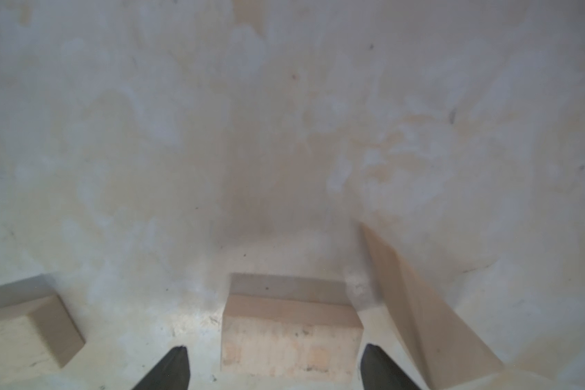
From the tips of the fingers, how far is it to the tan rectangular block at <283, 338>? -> 3 mm
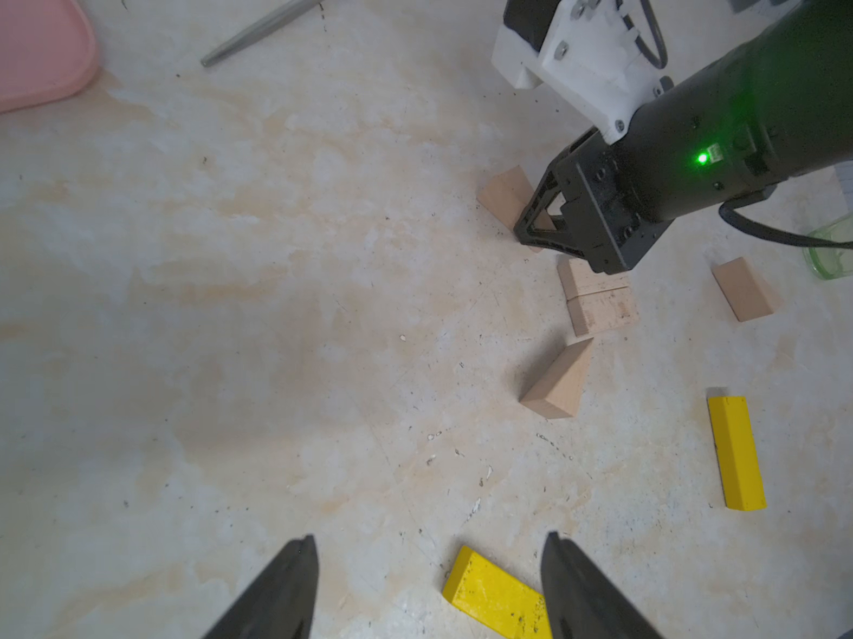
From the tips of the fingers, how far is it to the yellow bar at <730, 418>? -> 349 mm
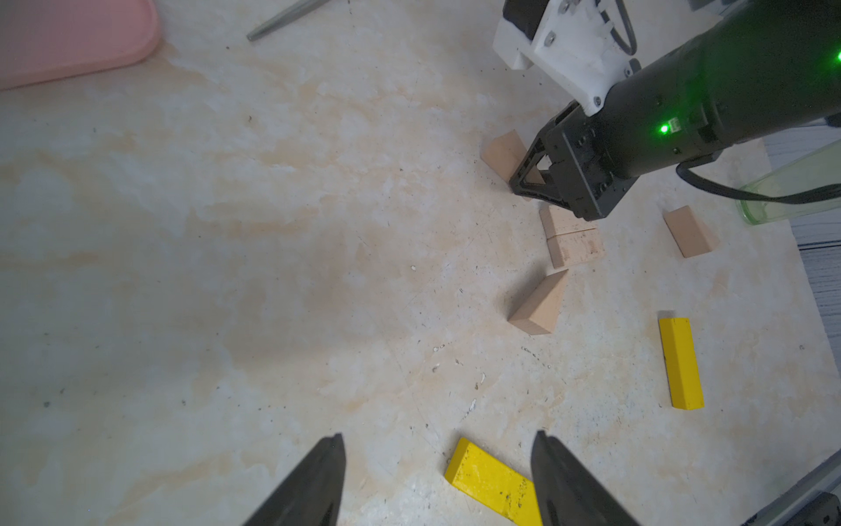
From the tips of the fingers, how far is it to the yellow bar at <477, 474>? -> 150 mm
